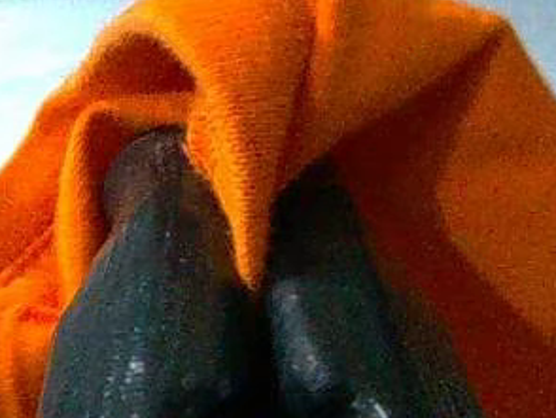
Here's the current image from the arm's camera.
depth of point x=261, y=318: 2.7 inches.
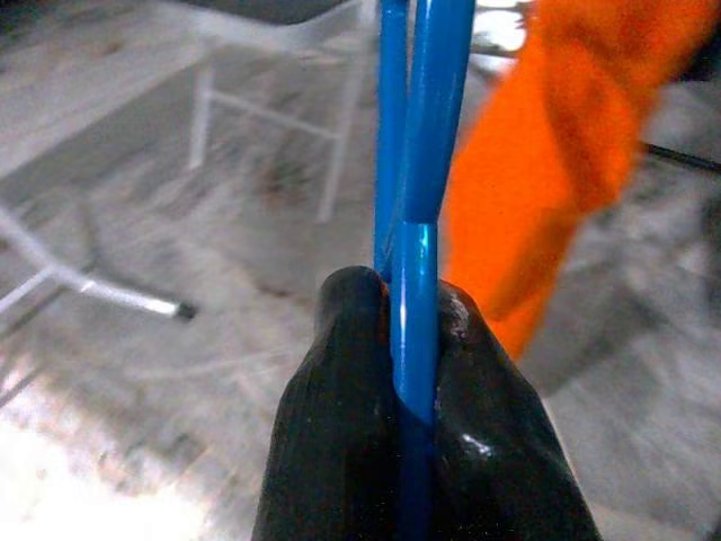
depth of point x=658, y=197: 41.3 inches.
